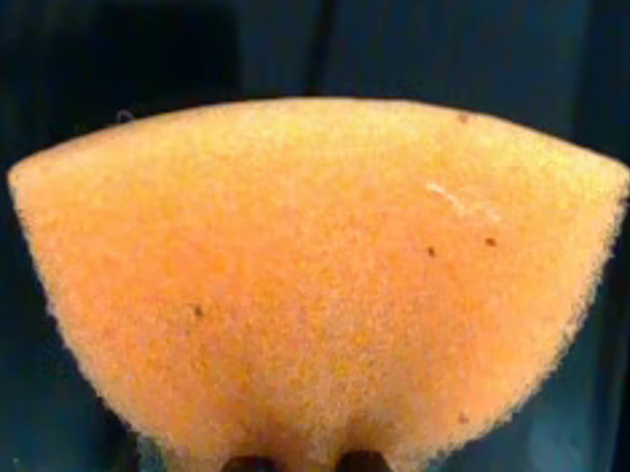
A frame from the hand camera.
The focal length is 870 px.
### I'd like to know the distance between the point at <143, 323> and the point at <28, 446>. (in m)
0.055

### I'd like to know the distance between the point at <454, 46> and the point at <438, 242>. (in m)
0.055

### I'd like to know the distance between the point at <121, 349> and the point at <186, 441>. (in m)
0.011

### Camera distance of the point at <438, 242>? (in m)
0.086

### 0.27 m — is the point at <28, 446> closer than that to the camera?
yes

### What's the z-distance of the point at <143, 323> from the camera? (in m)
0.086

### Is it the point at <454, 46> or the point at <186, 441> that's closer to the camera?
point at <186, 441>

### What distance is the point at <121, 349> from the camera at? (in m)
0.088

